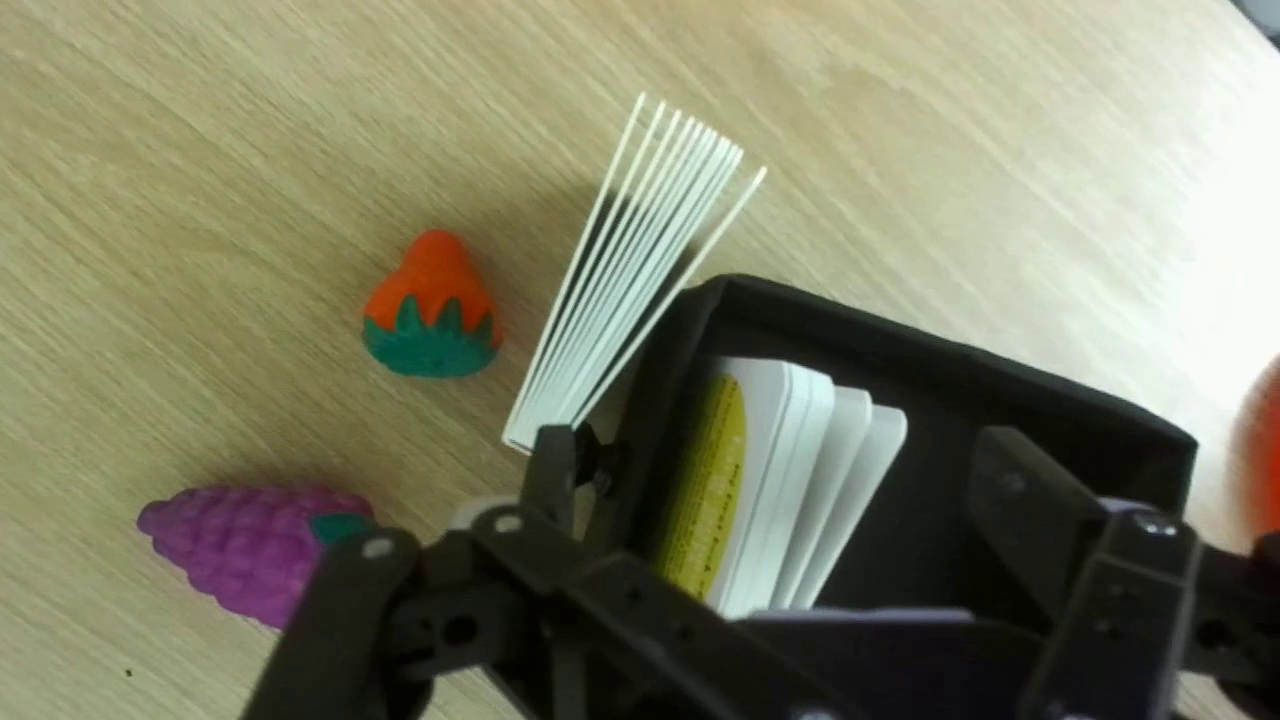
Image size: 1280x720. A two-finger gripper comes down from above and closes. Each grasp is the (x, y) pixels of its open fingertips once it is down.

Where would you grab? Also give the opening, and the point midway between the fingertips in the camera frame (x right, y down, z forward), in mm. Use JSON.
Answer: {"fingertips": [[528, 261], [696, 330]], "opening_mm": 50, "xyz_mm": [-7, -18, 201]}

